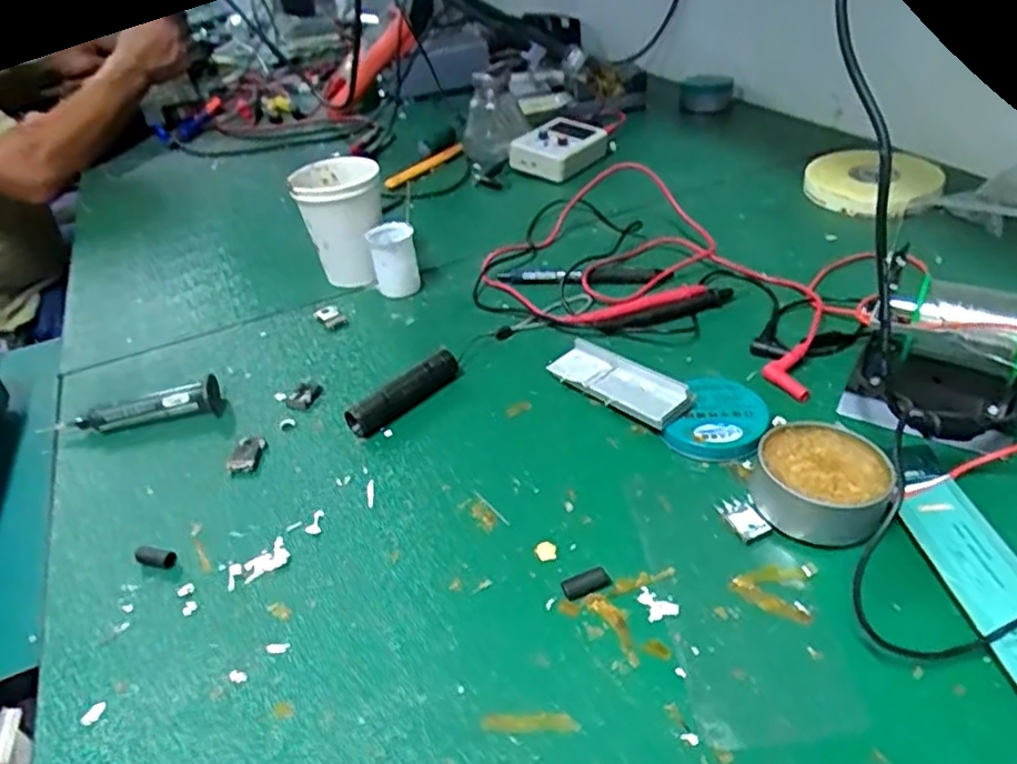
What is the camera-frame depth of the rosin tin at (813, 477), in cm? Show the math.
Edges: (747, 482), (896, 482)
Physical span parallel to the image plane ≈ 7.7 cm
Span in the image = 896 - 747 = 149 px
Focal length ≈ 720 px
Distance = focal length × physical span / span in the image = 720 × 7.7 / 149 = 37.2 cm
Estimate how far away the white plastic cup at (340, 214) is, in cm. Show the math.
Edges: (334, 156), (335, 287)
Physical span parallel to the image plane ≈ 11.1 cm
Span in the image = √((335 - 334)² + (287 - 156)²) = 131 px
Distance = focal length × physical span / span in the image = 720 × 11.1 / 131 = 61.0 cm
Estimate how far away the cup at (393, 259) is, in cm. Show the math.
Edges: (387, 222), (405, 298)
Physical span parallel to the image plane ≈ 6.4 cm
Span in the image = √((405 - 387)² + (298 - 222)²) = 78 px
Distance = focal length × physical span / span in the image = 720 × 6.4 / 78 = 59.1 cm
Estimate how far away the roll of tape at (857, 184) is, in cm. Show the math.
Edges: (802, 180), (945, 184)
Physical span parallel to the image plane ≈ 13.1 cm
Span in the image = √((945 - 802)² + (184 - 180)²) = 143 px
Distance = focal length × physical span / span in the image = 720 × 13.1 / 143 = 66.0 cm
